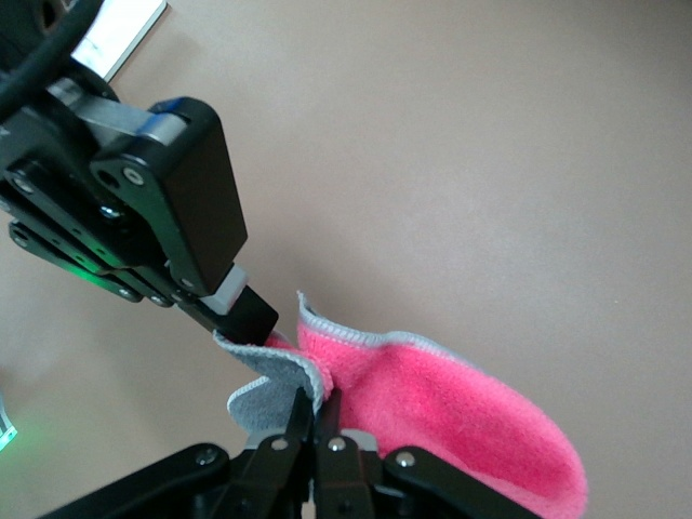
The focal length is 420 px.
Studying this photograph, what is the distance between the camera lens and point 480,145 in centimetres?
43.6

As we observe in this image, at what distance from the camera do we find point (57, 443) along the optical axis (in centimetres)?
52.4

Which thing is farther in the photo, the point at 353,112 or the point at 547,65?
the point at 353,112

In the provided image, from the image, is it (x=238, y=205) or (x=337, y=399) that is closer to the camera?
(x=337, y=399)

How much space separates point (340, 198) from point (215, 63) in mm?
288

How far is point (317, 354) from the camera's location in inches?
6.51

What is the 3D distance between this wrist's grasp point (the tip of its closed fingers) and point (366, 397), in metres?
0.022

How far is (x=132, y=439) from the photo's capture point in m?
0.491

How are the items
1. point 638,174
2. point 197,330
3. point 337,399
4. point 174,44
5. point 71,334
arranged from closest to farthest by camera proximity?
1. point 337,399
2. point 638,174
3. point 197,330
4. point 71,334
5. point 174,44

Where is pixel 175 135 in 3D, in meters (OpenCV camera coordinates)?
(-0.062, -0.045, 0.149)

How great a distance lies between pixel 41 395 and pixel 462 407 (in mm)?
604

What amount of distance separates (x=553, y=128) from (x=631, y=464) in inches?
12.24

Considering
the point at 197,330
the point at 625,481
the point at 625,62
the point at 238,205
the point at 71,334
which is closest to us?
the point at 238,205

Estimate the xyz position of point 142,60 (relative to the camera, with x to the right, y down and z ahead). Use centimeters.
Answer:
(-31.1, -30.3, 62.5)

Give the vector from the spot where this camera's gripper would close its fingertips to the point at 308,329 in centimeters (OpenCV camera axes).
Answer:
(-0.5, -3.3, 0.2)

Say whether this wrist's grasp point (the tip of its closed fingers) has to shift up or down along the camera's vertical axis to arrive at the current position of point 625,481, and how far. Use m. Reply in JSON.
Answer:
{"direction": "down", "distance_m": 0.120}

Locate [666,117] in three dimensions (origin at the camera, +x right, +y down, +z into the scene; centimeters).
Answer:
(29.6, -13.4, 38.7)

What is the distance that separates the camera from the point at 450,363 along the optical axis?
0.167 metres

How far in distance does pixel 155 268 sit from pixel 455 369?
5.86 inches

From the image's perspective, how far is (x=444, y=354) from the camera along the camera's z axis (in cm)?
16.8

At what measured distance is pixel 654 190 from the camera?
1.235 ft

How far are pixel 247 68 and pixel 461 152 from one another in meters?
0.315

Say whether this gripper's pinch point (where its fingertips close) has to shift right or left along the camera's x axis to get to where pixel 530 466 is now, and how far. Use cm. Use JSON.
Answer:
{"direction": "right", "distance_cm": 8.2}

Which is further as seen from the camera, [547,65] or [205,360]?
[205,360]

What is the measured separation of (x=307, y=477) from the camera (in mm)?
130

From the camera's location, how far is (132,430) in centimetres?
49.4

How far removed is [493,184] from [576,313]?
0.146m
